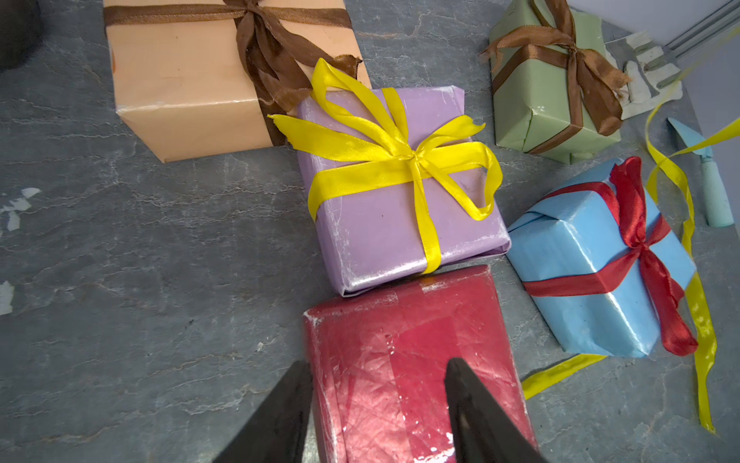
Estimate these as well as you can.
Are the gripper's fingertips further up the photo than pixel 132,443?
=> Yes.
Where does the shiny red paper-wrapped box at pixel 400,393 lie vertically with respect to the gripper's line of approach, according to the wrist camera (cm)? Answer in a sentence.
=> It's 6.2 centimetres down.
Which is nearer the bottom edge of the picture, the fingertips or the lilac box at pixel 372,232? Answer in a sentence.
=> The fingertips are nearer the bottom of the picture than the lilac box at pixel 372,232.
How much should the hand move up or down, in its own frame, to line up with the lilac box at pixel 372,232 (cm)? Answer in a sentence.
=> Jog 1.0 centimetres up.
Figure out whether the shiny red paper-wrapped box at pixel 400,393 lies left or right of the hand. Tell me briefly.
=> Right for the shiny red paper-wrapped box at pixel 400,393.
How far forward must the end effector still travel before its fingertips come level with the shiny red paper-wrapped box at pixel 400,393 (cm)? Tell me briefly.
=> 3.2 centimetres ahead.
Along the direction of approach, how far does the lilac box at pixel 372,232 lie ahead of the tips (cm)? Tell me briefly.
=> 8.6 centimetres or so.
